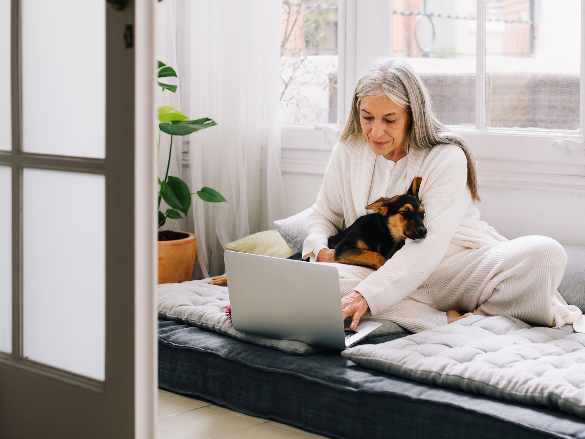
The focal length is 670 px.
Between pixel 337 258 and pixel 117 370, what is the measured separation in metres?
1.07

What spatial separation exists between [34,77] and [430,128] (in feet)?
4.35

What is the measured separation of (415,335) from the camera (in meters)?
1.94

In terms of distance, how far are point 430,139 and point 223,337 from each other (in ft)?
3.19

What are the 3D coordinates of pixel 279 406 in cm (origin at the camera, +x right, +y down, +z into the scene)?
(-3, 50, 181)

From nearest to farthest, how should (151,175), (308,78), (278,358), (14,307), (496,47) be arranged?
1. (151,175)
2. (14,307)
3. (278,358)
4. (496,47)
5. (308,78)

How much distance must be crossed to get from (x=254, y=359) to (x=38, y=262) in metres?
0.66

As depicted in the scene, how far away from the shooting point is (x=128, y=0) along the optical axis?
1.30 metres

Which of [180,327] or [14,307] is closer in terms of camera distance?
[14,307]

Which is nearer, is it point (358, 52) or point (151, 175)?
point (151, 175)

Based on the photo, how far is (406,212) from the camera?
2.18m

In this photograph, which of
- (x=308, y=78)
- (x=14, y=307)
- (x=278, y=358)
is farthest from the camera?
(x=308, y=78)

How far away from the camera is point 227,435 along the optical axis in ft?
5.61

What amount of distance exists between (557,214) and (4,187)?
203 centimetres

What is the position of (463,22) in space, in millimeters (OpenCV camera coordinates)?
(726, -836, 2849)

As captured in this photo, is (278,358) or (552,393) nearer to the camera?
(552,393)

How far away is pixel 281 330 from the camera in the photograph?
1957 millimetres

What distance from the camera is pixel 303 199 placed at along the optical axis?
11.1 ft

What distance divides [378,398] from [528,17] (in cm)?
179

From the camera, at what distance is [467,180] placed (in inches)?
92.2

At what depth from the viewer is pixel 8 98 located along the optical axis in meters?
1.56

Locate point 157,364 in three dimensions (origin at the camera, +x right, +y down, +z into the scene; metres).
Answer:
(-0.27, 0.29, 1.34)

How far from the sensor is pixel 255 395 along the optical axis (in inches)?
73.4
